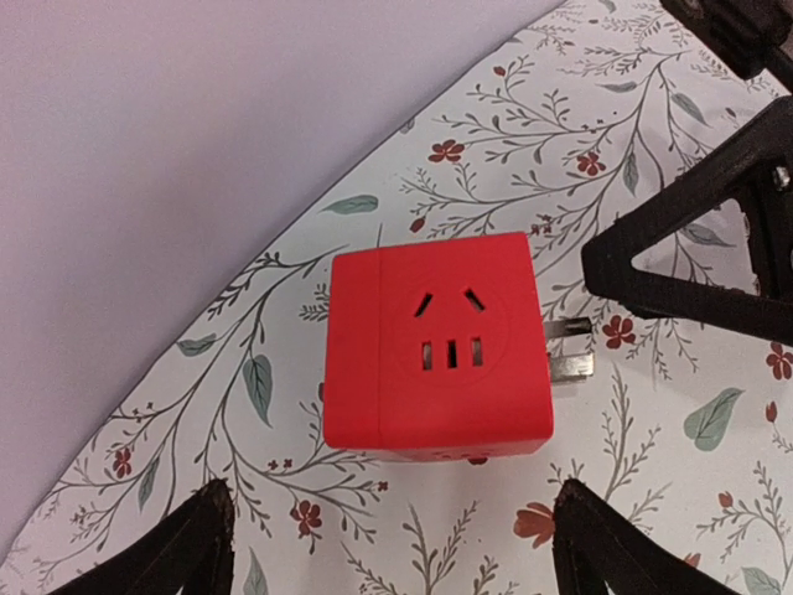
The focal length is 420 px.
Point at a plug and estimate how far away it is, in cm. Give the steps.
Position in the image: (441, 371)
Opposite edges: (328, 358), (545, 341)
Size in pixels = √((545 - 328)² + (358 - 341)²) = 218 px
Real size ≈ 5.7 cm
Distance = focal length × real size / size in pixels = 420 × 5.7 / 218 = 11.0 cm
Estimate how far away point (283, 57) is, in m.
0.16
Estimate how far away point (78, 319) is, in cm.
15.6
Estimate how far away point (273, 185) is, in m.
0.20
